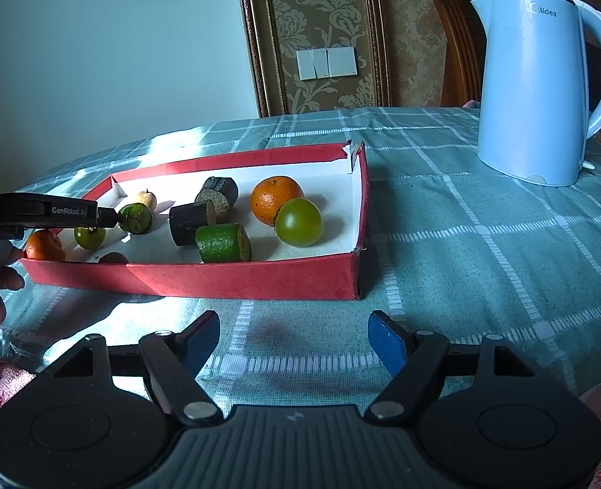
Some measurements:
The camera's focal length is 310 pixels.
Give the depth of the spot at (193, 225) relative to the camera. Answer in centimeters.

~23.8cm.

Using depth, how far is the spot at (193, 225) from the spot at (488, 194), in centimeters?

~27.3cm.

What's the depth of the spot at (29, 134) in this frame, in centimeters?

~74.5cm.

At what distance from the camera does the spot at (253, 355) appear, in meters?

~0.163m.

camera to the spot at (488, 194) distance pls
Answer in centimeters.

~27.3cm.

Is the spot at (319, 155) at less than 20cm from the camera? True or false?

False.

